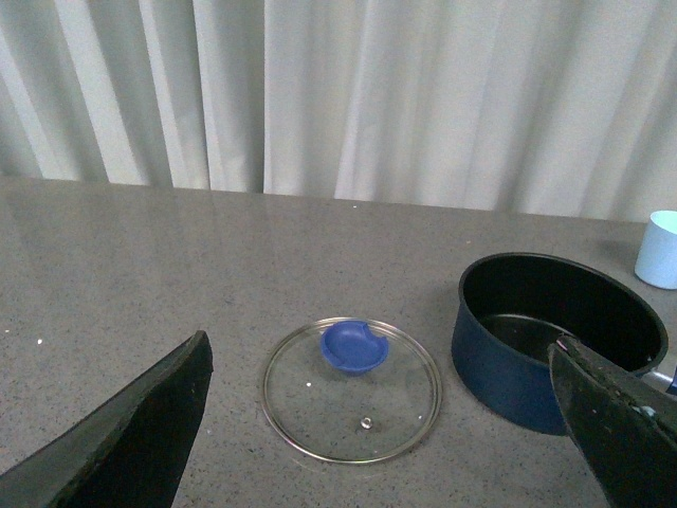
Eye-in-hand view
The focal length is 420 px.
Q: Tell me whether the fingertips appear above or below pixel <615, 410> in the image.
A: above
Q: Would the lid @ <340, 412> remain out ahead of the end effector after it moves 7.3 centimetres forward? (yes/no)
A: yes
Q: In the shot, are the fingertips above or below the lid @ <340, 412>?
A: above
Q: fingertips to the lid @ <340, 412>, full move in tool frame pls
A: 0.7 centimetres to the left, 23.4 centimetres down and 17.9 centimetres forward
